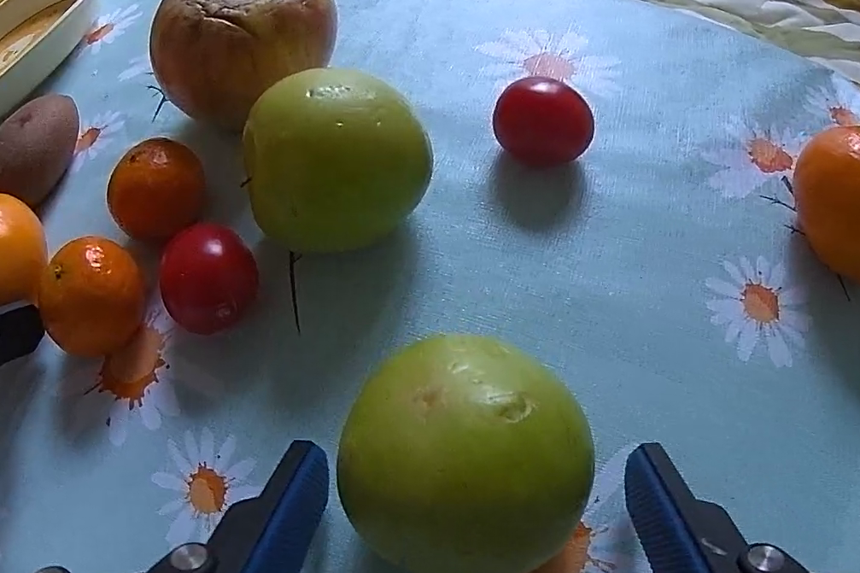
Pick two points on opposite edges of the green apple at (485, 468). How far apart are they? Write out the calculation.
True size ≈ 4.8 cm
Opposite edges: (348, 414), (584, 508)
Size in pixels = √((584 − 348)² + (508 − 414)²) = 254 px
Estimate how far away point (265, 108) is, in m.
0.123
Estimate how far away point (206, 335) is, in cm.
13.5
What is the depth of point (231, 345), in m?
0.142
